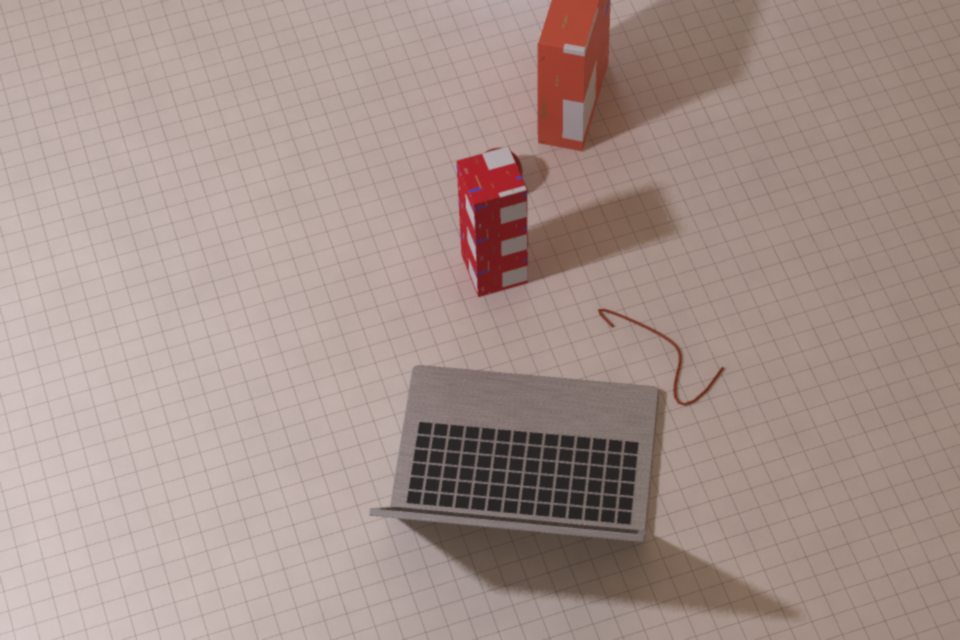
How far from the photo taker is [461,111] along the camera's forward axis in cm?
307.7

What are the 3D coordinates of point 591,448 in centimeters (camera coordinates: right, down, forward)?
(13.2, 15.2, 277.7)

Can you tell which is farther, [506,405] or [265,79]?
[265,79]

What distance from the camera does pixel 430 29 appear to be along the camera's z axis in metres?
3.156

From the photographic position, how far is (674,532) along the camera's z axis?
2726 mm

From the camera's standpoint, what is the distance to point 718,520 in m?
2.733

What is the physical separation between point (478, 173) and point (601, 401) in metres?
0.312

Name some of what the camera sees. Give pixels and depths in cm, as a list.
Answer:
- box [571, 69]: 290.3 cm

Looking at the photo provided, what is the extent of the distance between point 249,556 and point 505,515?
0.302 meters

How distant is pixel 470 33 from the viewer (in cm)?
315.1

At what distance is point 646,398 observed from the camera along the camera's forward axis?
281.3cm

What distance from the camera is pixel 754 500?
274.7 cm

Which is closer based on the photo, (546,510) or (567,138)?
(546,510)

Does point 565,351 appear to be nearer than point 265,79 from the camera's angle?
Yes

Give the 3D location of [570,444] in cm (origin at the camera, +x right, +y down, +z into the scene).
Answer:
(10.7, 14.8, 277.9)

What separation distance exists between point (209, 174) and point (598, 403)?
2.006ft

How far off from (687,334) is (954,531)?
0.406 m

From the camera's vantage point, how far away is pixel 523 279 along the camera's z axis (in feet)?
9.558
